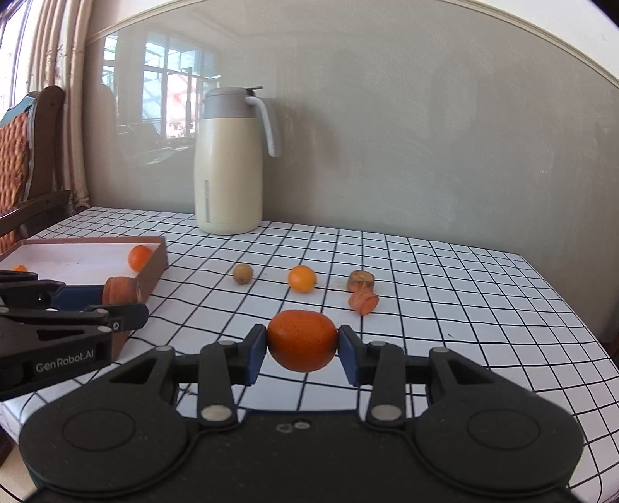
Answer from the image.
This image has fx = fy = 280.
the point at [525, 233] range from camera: 525 millimetres
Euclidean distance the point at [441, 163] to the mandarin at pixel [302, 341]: 534 millimetres
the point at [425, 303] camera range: 348 millimetres
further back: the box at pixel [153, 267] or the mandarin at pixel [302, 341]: The box
